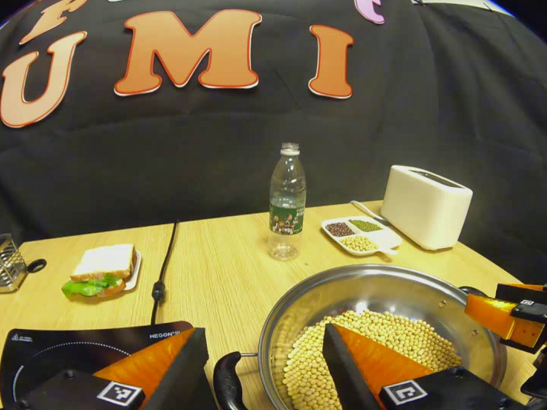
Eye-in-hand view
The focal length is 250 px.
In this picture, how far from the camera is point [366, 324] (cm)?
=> I'd say 27.4 cm.
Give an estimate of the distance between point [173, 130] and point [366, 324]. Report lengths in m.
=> Estimated: 0.605 m.
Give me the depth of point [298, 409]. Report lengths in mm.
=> I'd say 154 mm.
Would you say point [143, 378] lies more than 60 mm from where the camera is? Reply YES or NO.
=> YES.
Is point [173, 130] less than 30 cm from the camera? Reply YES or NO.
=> NO.
